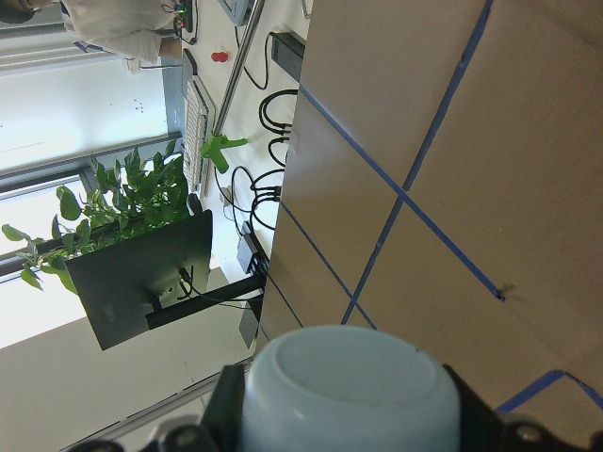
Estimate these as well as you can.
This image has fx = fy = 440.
Input: distance from camera to pixel [454, 122]?
Output: Roughly 42.5cm.
Input: Ranking pixel [445, 155] and pixel [257, 387] by distance from the camera, which comes out farther?
Output: Pixel [445, 155].
Input: What's the length of the vector from pixel [308, 371] to pixel [454, 122]?
Output: About 36.9cm apart.
Input: What's farther from the viewpoint: pixel [308, 371] or pixel [258, 96]?
Output: Pixel [258, 96] is deeper.
